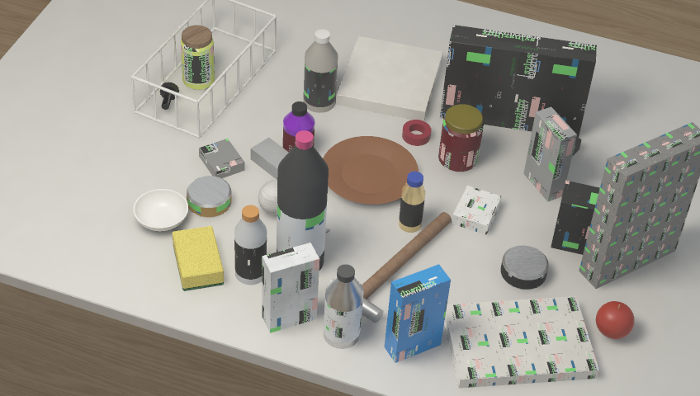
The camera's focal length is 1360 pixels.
Depth to the box at (574, 217), please.
[A] 3.96 meters [B] 6.29 meters [C] 2.50 meters [D] 1.57 meters
Answer: [C]
The can at (209, 196) is less than 2 meters from camera, true?
[A] Yes [B] No
Answer: [B]
Is the camera closer to the point at (589, 25) than to the bottle at (342, 308)?
[A] Yes [B] No
Answer: [B]
